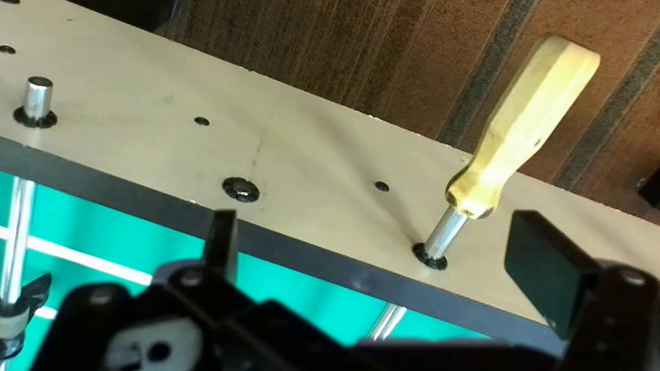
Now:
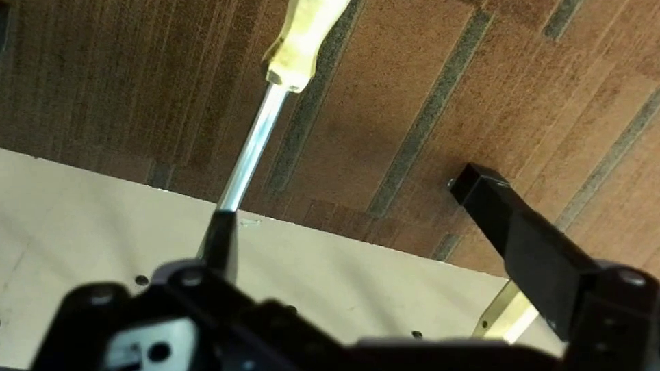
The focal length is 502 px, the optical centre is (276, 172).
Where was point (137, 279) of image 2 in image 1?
[377, 184]
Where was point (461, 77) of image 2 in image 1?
out of view
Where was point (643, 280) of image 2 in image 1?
on the gripper
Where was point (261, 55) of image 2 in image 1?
[435, 23]
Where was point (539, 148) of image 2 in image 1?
out of view
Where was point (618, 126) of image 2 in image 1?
out of view
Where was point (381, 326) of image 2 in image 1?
hidden
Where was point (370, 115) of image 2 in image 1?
hidden
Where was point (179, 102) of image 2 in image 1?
[340, 73]
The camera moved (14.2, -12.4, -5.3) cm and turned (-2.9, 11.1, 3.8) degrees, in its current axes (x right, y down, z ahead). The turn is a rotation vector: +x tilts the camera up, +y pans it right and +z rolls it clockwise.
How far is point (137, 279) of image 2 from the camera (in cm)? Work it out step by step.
Match in image 1: (377, 184)
Lens distortion: small
Without the rotation = (377, 184) rotated by (2.9, -11.1, -3.8) degrees = (278, 155)
Shift in x = 278 − 137 = 141 px
Pixels from centre = 278 − 276 = 2 px
Depth = (focal length × move right − pixels from centre × move ahead) / shift = (502 × 14.2 − 2 × (-5.3)) / 141 = (7128.4 − (-10.6)) / 141 = 7139 / 141 = 50.6 cm
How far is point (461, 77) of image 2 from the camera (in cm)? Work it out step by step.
Match in image 1: out of view, so can't triangulate
Estimated depth ≈ 128.7 cm
